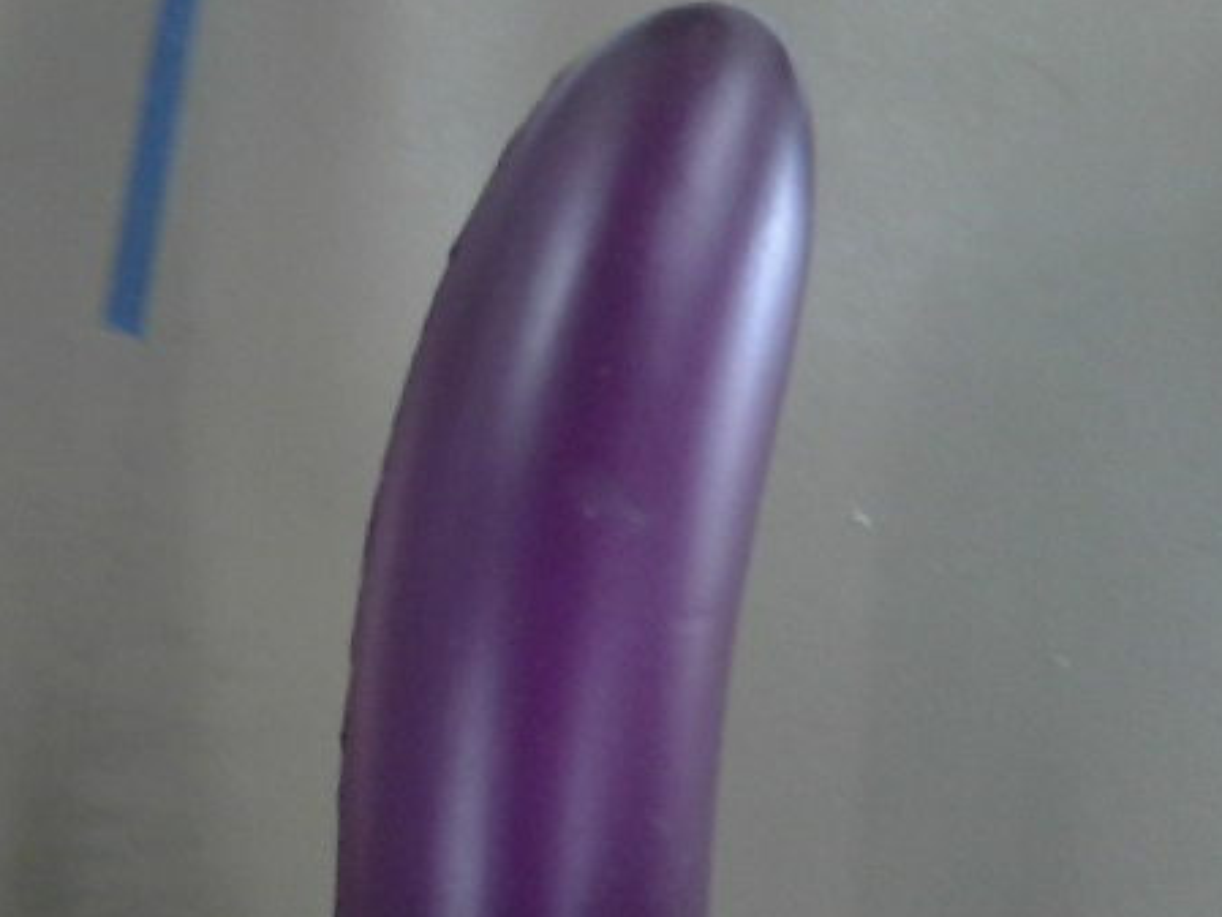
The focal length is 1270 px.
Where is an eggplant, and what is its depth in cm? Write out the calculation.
Location: (586, 414)
Endpoints: (365, 571), (735, 621)
Apparent span = sqrt((735 - 365)**2 + (621 - 571)**2) = 373 px
True span ~ 3.1 cm
Distance = focal length * true span / apparent span = 1270 * 3.1 / 373 = 10.6 cm
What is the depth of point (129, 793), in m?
0.280
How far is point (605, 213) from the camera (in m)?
0.102
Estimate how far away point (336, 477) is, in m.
0.302
